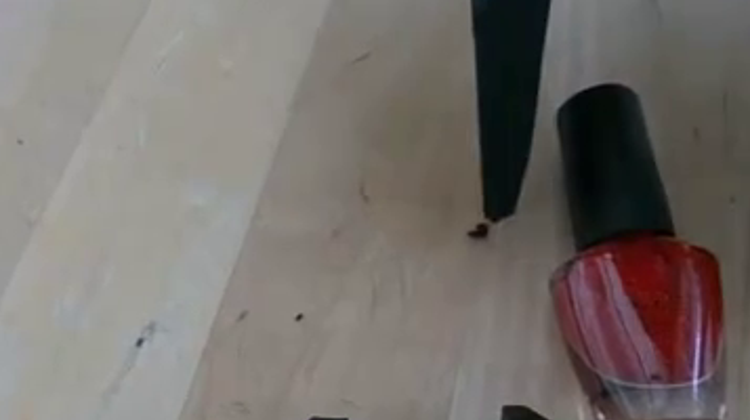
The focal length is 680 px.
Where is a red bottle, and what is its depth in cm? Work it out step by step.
Pixel: (635, 290)
Edge pixels: (551, 285), (702, 247)
Apparent span = sqrt((702 - 551)^2 + (285 - 247)^2) = 156 px
True span ≈ 2.4 cm
Depth = focal length * true span / apparent span = 680 * 2.4 / 156 = 10.5 cm
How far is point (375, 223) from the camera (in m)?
0.133
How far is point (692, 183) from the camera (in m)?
0.128
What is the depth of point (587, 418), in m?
0.113
